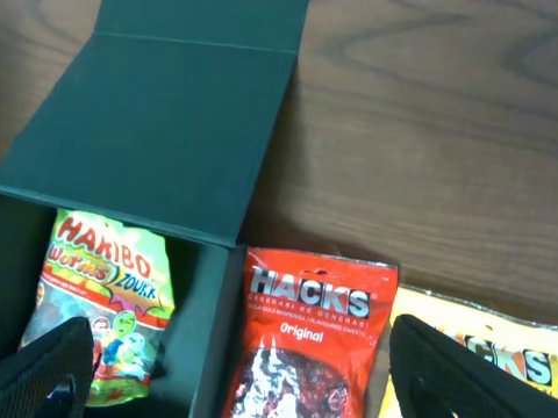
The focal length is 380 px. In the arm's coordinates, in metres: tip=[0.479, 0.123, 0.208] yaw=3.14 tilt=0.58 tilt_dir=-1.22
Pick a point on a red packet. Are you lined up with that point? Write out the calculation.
Red packet: pixel (317, 296)
Going straight down, the gripper lands at: (294, 283)
Offset right in the picture ≈ 0.017 m
Offset up in the picture ≈ -0.009 m
Picture right, in the arm's axes = (cos(yaw), sin(yaw)) = (cos(3.14), sin(3.14)) = (-1.000, 0.002)
Picture up, in the arm's axes = (-sin(yaw), cos(yaw)) = (-0.002, -1.000)
Move = offset right × picture right + offset up × picture up = 0.017 × (-1.000, 0.002) + (-0.009) × (-0.002, -1.000) = (-0.017, 0.009) m
Target = tip + move = (0.479, 0.123) + (-0.017, 0.009) = (0.462, 0.132) m
Length of the move = √((-0.017)² + 0.009²) = 0.019 m
Lined up (within 0.02 m)? 0.019 < 0.02, so yes
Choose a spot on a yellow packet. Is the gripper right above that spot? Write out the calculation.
Yellow packet: pixel (530, 347)
Going straight down, the gripper lands at: (294, 283)
Offset right in the picture ≈ 0.157 m
Offset up in the picture ≈ -0.041 m
Picture right, in the arm's axes = (cos(yaw), sin(yaw)) = (cos(3.14), sin(3.14)) = (-1.000, 0.002)
Picture up, in the arm's axes = (-sin(yaw), cos(yaw)) = (-0.002, -1.000)
Move = offset right × picture right + offset up × picture up = 0.157 × (-1.000, 0.002) + (-0.041) × (-0.002, -1.000) = (-0.157, 0.041) m
Target = tip + move = (0.479, 0.123) + (-0.157, 0.041) = (0.322, 0.164) m
Length of the move = √((-0.157)² + 0.041²) = 0.162 m
Lined up (within 0.02 m)? 0.162 ≥ 0.02, so no
